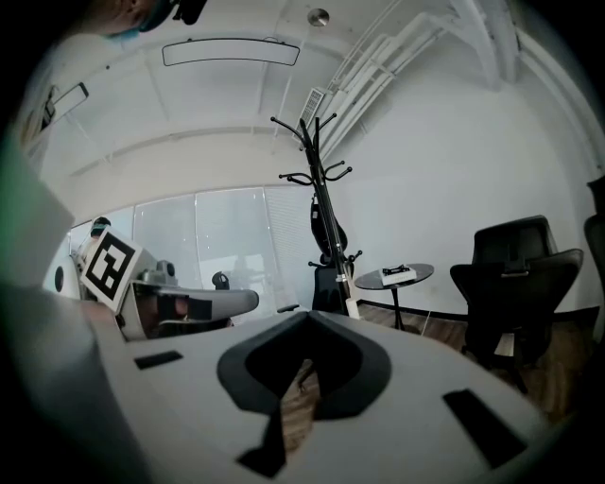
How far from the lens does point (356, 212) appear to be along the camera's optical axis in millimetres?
2276

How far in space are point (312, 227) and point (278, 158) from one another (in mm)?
2341

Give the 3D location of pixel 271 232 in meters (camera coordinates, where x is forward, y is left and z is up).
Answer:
(2.125, 0.509, 0.125)

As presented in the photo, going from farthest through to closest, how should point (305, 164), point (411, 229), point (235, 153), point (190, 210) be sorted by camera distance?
point (305, 164), point (235, 153), point (190, 210), point (411, 229)

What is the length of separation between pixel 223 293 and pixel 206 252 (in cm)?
207.2

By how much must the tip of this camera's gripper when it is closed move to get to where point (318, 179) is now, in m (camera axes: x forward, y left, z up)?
(0.429, -0.057, 0.294)

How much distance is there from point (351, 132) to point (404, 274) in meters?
2.383

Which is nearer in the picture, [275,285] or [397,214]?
[397,214]

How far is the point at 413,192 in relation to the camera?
136.9 centimetres

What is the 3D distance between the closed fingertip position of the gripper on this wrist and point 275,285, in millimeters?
2031

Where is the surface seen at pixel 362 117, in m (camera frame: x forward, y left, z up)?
(1.746, -0.895, 1.927)

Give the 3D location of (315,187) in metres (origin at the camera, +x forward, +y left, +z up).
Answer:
(0.559, -0.040, 0.214)

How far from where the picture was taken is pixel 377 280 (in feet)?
4.100

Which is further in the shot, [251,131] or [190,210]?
[251,131]

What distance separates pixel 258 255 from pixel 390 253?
1860mm

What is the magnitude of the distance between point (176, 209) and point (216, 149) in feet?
4.041

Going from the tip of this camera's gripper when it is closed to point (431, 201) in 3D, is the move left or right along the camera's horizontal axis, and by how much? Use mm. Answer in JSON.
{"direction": "right", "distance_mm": 1340}

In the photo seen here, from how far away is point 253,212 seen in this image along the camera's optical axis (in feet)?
6.837

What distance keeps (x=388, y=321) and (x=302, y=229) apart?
6.074 feet

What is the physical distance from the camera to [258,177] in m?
2.201

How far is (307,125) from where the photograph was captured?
173.8 cm

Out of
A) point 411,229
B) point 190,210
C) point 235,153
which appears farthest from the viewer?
point 235,153

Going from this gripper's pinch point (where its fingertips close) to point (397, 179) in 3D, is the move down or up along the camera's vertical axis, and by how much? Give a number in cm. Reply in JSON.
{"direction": "up", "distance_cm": 82.1}

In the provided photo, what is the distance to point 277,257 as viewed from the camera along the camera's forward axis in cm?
208.7

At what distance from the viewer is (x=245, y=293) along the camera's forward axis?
0.484ft

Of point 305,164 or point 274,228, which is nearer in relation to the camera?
point 274,228

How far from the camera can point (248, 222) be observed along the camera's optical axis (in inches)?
79.82
